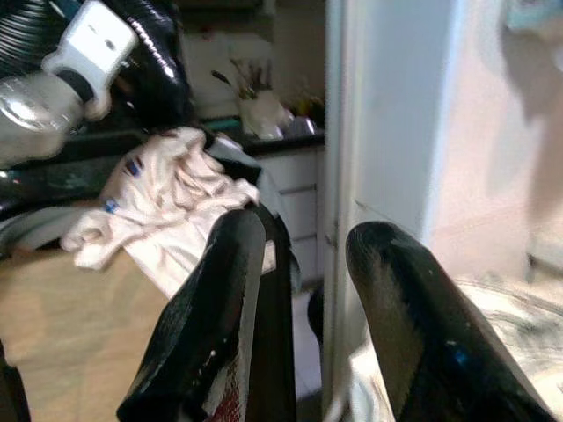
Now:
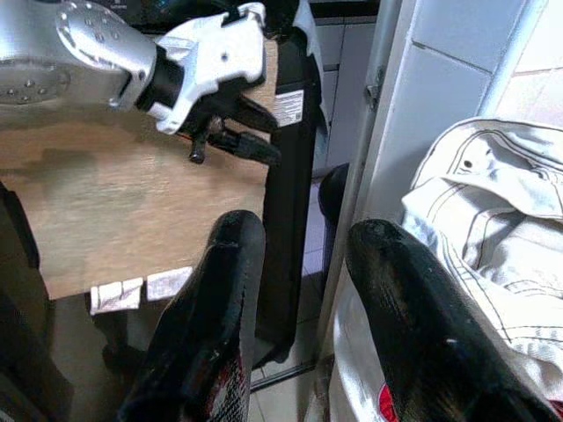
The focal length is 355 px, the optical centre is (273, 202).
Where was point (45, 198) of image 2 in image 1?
[40, 367]
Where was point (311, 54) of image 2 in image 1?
[277, 215]
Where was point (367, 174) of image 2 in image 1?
[340, 306]
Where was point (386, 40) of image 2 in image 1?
[336, 198]
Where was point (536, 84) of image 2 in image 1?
[455, 237]
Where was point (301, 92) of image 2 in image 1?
[271, 242]
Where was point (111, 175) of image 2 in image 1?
[103, 338]
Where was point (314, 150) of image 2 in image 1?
[290, 286]
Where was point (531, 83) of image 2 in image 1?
[451, 236]
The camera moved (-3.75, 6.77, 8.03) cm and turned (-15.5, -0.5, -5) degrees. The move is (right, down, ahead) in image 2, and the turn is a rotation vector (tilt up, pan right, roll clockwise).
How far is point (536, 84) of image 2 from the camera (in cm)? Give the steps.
Same point in image 1: (455, 237)
Lens distortion: too large to triangulate
Estimated depth ≈ 37.0 cm
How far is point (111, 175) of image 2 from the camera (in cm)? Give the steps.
Same point in image 1: (103, 338)
Lens distortion: small
Corrected for the turn = (103, 338) rotated by (15.5, 0.5, 5) degrees = (110, 222)
Disparity in y = 222 - 175 = 47 px
Pixels from centre = 222 - 202 = 20 px
Depth = (focal length * move down - pixels from centre * move ahead) / disparity = (355 * 6.77 - 20 * 8.03) / 47 = (2403.35 - 160.6) / 47 = 2242.75 / 47 = 47.7 cm
